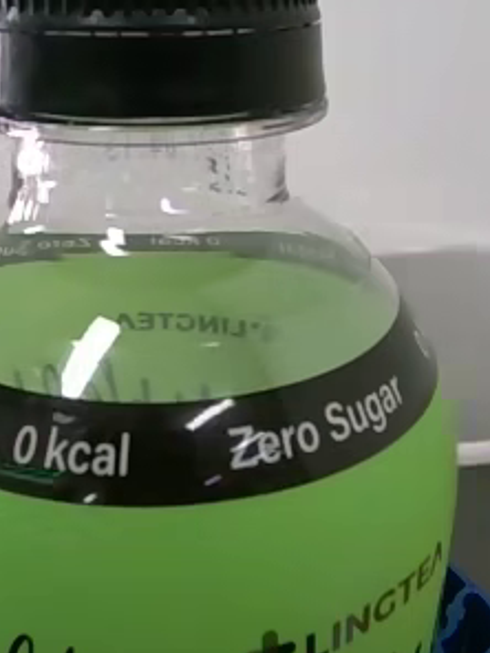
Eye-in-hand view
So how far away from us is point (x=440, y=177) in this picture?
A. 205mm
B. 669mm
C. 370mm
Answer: C.
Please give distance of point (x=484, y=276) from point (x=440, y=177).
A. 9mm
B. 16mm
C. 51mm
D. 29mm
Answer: C.
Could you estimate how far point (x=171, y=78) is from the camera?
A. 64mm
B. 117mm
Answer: B.
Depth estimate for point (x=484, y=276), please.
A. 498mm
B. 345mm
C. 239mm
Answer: B.
